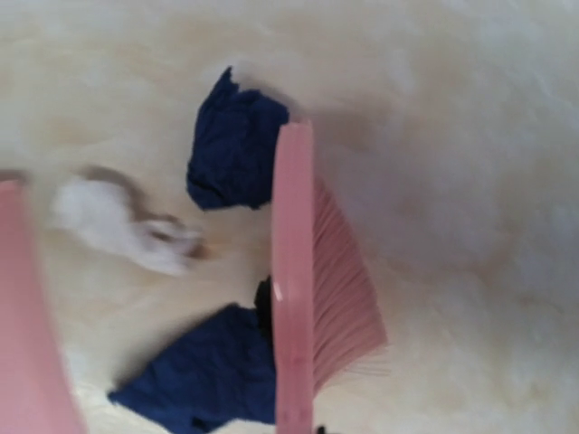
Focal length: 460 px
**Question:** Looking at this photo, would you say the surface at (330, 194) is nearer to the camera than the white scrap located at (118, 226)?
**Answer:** No

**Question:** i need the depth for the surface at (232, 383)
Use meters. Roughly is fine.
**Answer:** 0.20

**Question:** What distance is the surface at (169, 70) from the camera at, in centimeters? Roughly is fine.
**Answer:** 20

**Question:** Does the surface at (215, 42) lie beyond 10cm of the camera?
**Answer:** Yes

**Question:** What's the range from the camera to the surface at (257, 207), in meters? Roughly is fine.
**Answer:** 0.20

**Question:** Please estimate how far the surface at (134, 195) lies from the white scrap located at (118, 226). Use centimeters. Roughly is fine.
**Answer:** 2

